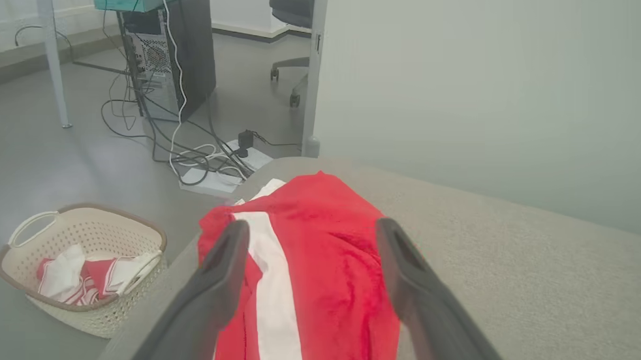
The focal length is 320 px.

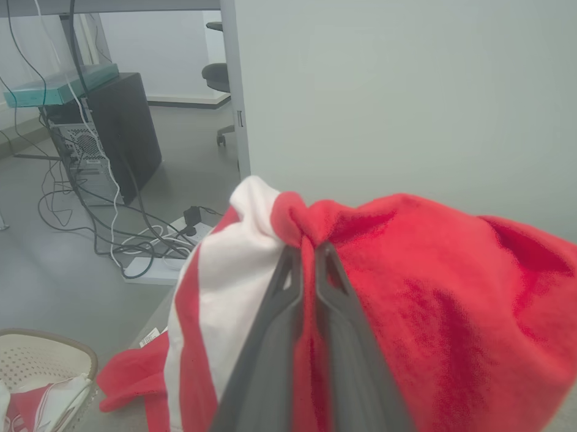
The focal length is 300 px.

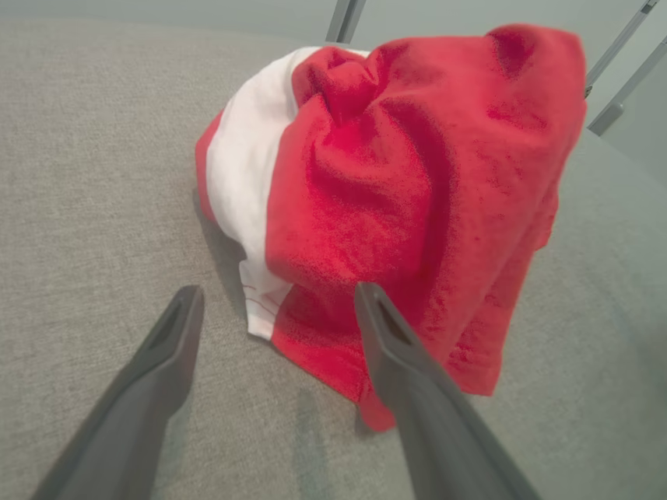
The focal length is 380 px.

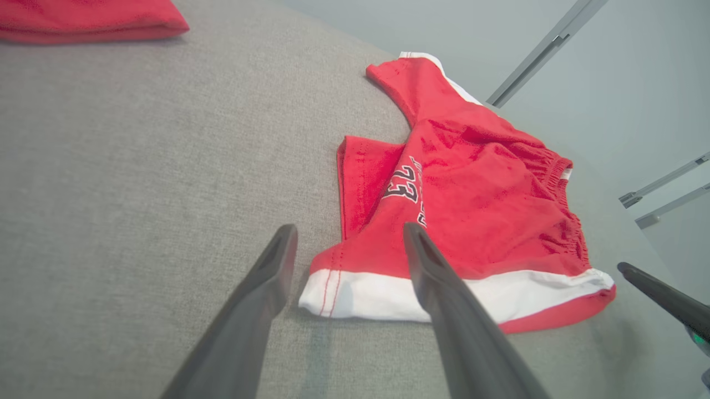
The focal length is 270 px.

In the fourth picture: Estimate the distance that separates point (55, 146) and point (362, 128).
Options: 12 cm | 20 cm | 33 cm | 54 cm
20 cm
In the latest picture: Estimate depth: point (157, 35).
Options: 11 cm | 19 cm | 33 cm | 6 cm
19 cm
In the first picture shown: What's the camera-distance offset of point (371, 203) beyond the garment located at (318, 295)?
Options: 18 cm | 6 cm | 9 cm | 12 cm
18 cm
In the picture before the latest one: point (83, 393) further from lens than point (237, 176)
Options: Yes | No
No
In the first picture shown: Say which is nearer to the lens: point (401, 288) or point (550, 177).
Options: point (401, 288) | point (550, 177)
point (401, 288)
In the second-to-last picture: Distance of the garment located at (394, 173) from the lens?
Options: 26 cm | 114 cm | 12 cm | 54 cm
12 cm
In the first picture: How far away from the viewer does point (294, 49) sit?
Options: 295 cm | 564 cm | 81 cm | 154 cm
295 cm
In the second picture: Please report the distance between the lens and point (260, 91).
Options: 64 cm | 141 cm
64 cm
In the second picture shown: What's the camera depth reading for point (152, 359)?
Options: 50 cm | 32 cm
32 cm
